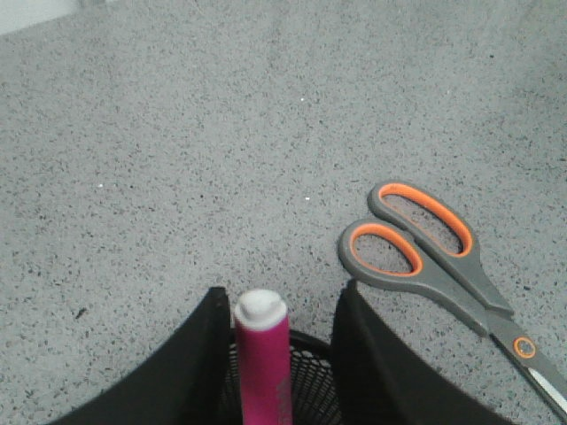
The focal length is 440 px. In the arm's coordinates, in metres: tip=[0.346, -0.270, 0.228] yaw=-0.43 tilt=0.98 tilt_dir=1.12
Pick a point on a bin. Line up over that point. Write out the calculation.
Bin: at (310, 382)
Where the gripper would land: (280, 328)
Error right in the image ≈ 0.013 m
Error up in the image ≈ -0.006 m
Image right, in the arm's axes = (cos(yaw), sin(yaw)) = (cos(-0.43), sin(-0.43)) = (0.909, -0.417)
Image up, in the arm's axes = (-sin(yaw), cos(yaw)) = (0.417, 0.909)
Move = error right · image right + error up · image up = 0.013 · (0.909, -0.417) + (-0.006) · (0.417, 0.909) = (0.009, -0.011) m
Target = tip + move = (0.346, -0.270) + (0.009, -0.011) = (0.355, -0.281) m
Distance to move = √(0.009² + (-0.011)²) = 0.014 m
Lined up already (within 0.02 m)? 0.014 < 0.02, so yes
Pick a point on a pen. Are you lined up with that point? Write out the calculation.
Pen: at (263, 363)
Where the gripper would land: (280, 328)
Error right in the image ≈ -0.004 m
Error up in the image ≈ -0.007 m
Image right, in the arm's axes = (cos(yaw), sin(yaw)) = (cos(-0.43), sin(-0.43)) = (0.909, -0.417)
Image up, in the arm's axes = (-sin(yaw), cos(yaw)) = (0.417, 0.909)
Move = error right · image right + error up · image up = -0.004 · (0.909, -0.417) + (-0.007) · (0.417, 0.909) = (-0.007, -0.005) m
Target = tip + move = (0.346, -0.270) + (-0.007, -0.005) = (0.339, -0.275) m
Distance to move = √((-0.007)² + (-0.005)²) = 0.009 m
Lined up (within 0.02 m)? 0.009 < 0.02, so yes
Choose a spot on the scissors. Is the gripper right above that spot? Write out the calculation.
Scissors: at (425, 257)
Where the gripper would land: (280, 328)
Error right in the image ≈ 0.091 m
Error up in the image ≈ 0.080 m
Image right, in the arm's axes = (cos(yaw), sin(yaw)) = (cos(-0.43), sin(-0.43)) = (0.909, -0.417)
Image up, in the arm's axes = (-sin(yaw), cos(yaw)) = (0.417, 0.909)
Move = error right · image right + error up · image up = 0.091 · (0.909, -0.417) + 0.080 · (0.417, 0.909) = (0.116, 0.035) m
Target = tip + move = (0.346, -0.270) + (0.116, 0.035) = (0.462, -0.235) m
Distance to move = √(0.116² + 0.035²) = 0.121 m
Lined up (within 0.02 m)? 0.121 ≥ 0.02, so no
